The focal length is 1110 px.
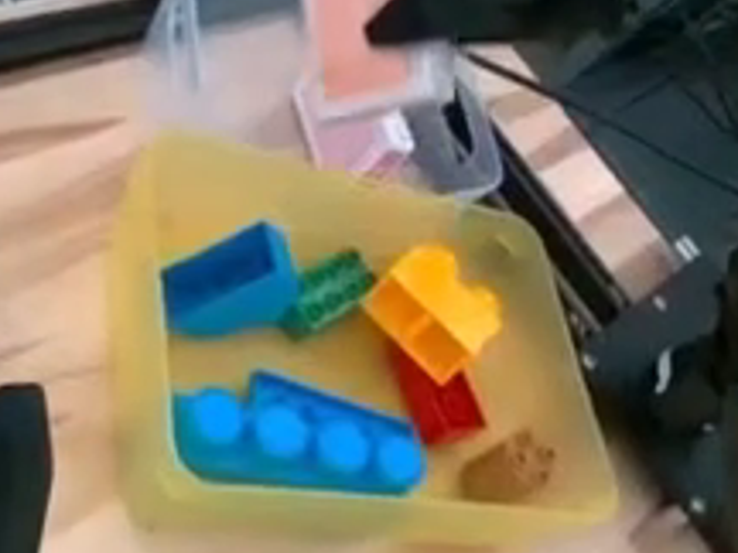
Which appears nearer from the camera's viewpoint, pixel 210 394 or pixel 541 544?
pixel 210 394

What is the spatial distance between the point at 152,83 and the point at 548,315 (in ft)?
0.874

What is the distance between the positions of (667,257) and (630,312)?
0.132m

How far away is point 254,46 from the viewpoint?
2.335ft

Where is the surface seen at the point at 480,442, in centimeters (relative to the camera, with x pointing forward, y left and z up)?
(63.1, -6.1, -9.3)

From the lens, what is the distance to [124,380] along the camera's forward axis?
20.06 inches

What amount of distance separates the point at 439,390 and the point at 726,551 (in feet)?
0.735

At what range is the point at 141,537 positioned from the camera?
1.612ft

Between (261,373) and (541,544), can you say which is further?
(541,544)

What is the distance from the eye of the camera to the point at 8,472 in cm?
9.1

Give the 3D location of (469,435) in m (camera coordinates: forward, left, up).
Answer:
(0.615, -0.054, -0.087)

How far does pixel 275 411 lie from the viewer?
497 millimetres

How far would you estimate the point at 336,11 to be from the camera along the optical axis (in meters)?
0.526

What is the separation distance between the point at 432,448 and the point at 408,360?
0.165 feet

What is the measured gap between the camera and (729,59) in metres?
2.797

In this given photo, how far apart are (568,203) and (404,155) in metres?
0.227

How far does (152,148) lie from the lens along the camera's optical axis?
0.523 metres

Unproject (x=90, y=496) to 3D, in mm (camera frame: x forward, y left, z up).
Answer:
(487, 124, -98)

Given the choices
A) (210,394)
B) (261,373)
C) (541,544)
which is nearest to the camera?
(210,394)

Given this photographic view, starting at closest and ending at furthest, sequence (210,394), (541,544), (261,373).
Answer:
(210,394) < (261,373) < (541,544)

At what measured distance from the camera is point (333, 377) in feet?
1.971

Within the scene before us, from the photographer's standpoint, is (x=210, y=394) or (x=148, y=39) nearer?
(x=210, y=394)

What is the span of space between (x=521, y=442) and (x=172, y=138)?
244mm
